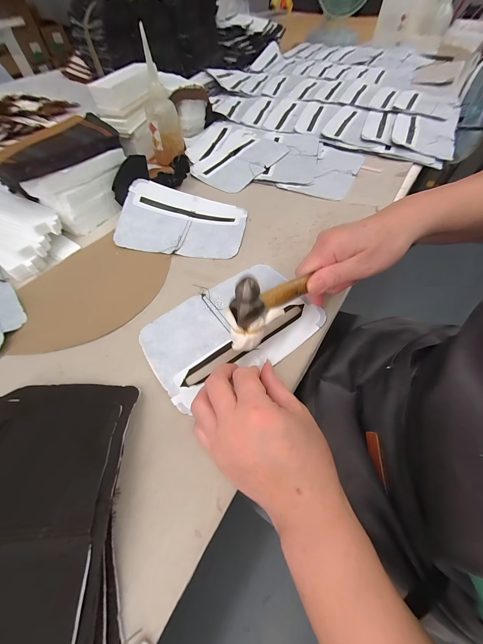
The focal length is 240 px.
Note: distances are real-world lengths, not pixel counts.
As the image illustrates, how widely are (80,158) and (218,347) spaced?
0.337 metres

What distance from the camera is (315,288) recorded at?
23.2cm

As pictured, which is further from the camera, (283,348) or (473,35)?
(473,35)

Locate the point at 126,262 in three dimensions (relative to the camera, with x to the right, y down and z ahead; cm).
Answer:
(-16.7, -8.6, 34.2)

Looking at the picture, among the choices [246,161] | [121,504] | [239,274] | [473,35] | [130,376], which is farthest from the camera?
[473,35]

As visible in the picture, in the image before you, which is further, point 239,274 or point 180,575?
point 239,274

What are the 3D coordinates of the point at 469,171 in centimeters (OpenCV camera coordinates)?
(147.6, -97.5, 152.4)

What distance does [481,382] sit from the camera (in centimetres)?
17.8

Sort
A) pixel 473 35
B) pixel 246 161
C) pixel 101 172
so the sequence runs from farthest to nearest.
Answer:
pixel 473 35 > pixel 246 161 > pixel 101 172

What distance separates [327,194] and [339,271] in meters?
0.280

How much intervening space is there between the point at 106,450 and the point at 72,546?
5.6cm

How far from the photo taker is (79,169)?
0.338 metres

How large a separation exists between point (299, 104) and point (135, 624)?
0.938 m

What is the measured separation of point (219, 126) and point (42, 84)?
700 millimetres

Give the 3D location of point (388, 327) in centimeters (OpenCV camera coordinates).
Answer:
(26.9, 1.0, 43.0)

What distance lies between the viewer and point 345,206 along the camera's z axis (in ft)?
1.307

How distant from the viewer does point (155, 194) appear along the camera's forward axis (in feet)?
1.292

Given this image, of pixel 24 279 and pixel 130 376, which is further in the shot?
pixel 24 279

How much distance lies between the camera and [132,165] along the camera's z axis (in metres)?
0.372

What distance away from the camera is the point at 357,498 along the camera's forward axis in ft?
0.947

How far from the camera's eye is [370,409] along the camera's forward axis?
0.330 meters

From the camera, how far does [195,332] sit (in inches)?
10.83

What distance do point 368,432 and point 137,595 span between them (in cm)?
28.9
